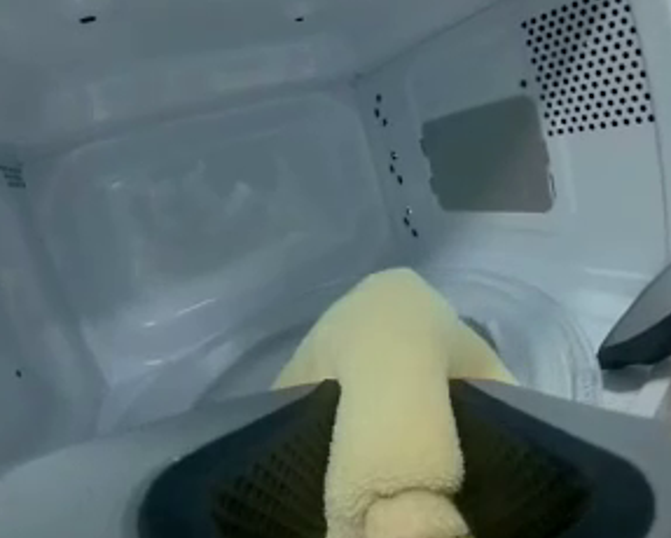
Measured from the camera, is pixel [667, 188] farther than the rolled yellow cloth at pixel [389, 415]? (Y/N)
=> Y.
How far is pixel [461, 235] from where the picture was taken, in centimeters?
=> 24.7 cm.
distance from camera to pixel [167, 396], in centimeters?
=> 21.4 cm.
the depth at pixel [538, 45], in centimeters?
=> 13.4 cm.
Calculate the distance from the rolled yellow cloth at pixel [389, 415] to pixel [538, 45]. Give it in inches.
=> 7.0 in.
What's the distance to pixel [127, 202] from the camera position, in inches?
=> 9.4 in.
